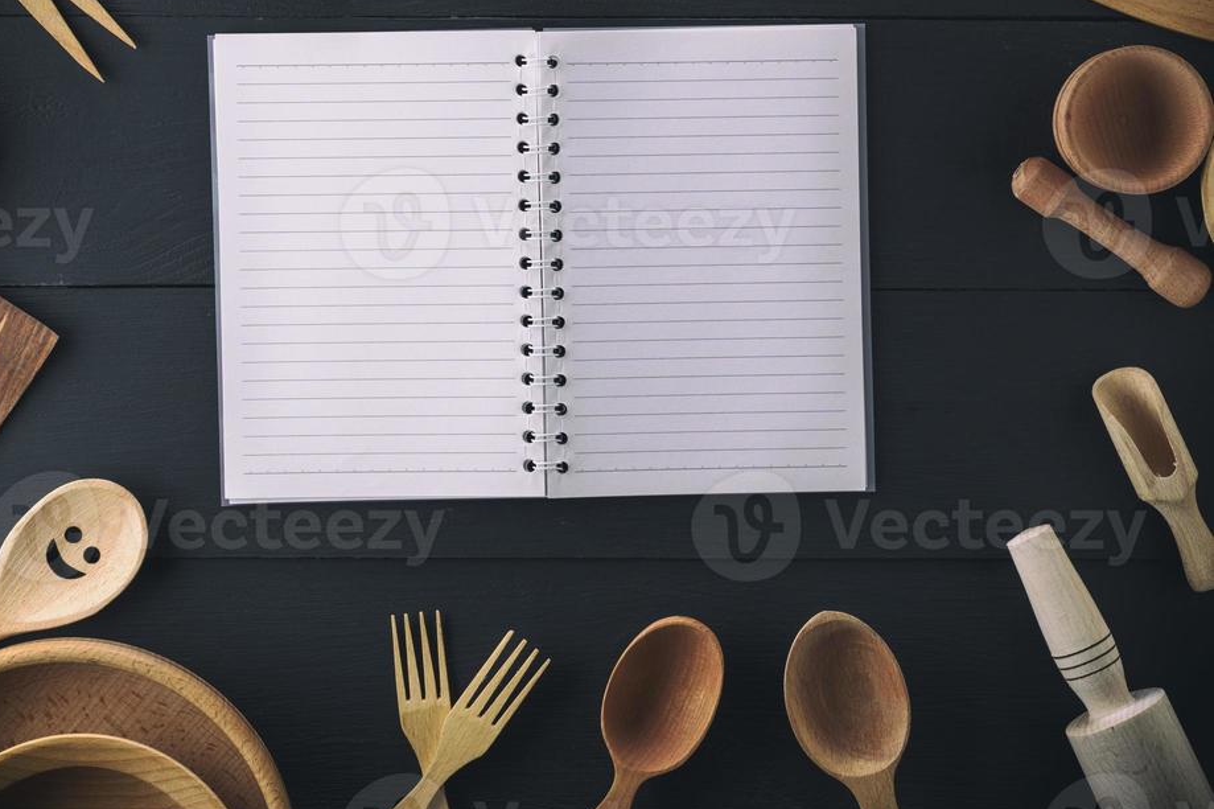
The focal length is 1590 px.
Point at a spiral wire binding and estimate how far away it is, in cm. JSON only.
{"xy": [540, 266], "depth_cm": 72.1}
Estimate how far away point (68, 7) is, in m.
0.723
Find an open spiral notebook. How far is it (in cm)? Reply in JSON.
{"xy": [540, 263], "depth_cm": 72.1}
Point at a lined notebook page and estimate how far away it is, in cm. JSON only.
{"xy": [712, 261], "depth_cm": 72.1}
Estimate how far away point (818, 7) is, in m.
0.723
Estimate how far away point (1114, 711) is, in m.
0.678
